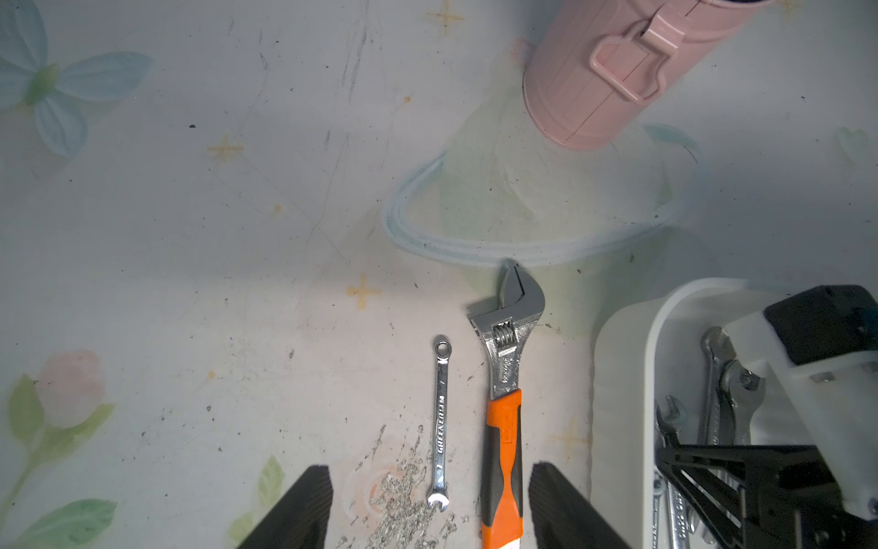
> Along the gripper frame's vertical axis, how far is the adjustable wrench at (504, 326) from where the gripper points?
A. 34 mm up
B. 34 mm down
B. 34 mm down
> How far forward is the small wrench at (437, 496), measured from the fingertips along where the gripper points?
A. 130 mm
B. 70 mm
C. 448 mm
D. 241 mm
B. 70 mm
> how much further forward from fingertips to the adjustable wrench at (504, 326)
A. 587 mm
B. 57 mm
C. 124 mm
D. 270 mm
C. 124 mm
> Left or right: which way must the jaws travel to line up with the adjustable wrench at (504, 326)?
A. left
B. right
B. right
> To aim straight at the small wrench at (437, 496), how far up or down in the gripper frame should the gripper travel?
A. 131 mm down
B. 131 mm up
A. 131 mm down
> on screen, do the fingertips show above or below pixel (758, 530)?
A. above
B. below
A. above
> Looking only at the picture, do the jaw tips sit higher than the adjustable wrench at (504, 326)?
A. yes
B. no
B. no
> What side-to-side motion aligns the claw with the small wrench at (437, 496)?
5 mm to the right.
